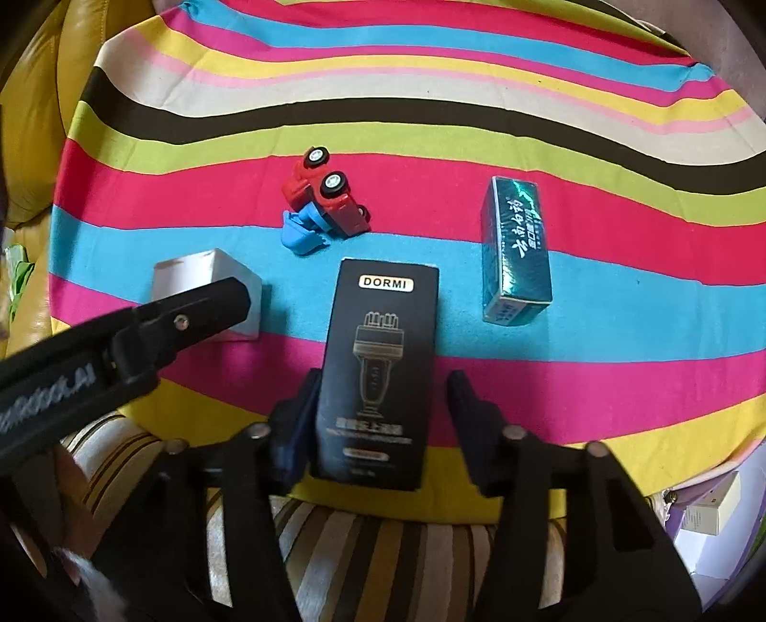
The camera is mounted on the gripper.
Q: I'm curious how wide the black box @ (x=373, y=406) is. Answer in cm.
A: 4 centimetres
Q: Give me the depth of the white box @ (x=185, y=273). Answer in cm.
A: 10 centimetres
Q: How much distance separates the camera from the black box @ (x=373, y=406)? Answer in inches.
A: 4 inches
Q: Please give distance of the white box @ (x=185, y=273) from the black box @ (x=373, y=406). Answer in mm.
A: 95 millimetres
